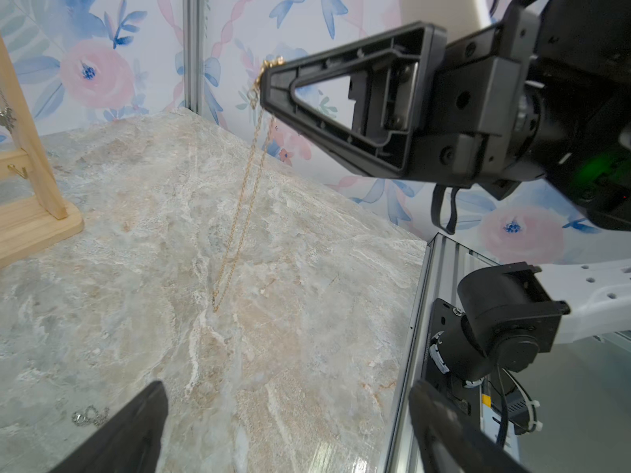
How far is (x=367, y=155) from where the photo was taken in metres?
0.140

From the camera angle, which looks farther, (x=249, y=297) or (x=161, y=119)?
(x=161, y=119)

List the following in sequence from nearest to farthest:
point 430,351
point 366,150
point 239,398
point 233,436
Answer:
1. point 366,150
2. point 233,436
3. point 239,398
4. point 430,351

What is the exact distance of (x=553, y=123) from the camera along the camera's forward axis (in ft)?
0.579

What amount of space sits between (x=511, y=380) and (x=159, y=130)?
771 mm

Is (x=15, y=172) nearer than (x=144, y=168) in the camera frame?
Yes

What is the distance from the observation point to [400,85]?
13.9 cm

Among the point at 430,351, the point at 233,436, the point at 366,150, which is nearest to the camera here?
the point at 366,150

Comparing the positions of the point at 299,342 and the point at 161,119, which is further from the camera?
the point at 161,119

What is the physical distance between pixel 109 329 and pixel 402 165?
0.320 meters

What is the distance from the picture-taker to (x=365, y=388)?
0.317m

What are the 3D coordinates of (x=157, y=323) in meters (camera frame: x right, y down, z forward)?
(-0.181, 0.094, 0.285)

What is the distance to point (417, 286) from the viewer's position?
1.565 ft

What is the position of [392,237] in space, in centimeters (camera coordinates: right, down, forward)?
(15.5, 0.2, 55.9)

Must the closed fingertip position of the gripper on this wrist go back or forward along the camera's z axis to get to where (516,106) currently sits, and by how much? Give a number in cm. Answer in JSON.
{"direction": "forward", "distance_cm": 3.2}

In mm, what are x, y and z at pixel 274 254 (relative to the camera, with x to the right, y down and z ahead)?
(-68, 28, 418)

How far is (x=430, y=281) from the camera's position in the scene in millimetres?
496

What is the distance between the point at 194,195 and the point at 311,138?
384mm

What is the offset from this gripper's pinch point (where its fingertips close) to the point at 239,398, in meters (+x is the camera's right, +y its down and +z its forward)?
(-0.069, 0.104, 0.169)

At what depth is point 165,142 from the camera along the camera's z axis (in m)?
0.547

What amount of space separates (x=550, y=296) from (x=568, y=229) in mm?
340

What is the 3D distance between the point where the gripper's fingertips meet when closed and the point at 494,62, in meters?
0.147

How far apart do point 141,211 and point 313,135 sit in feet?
1.233

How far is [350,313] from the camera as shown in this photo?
0.386 m

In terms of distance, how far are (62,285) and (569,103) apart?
0.477 m

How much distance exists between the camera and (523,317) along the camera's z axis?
0.883ft

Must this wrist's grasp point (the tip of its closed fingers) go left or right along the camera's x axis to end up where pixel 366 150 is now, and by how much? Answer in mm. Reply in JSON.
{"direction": "right", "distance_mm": 35}
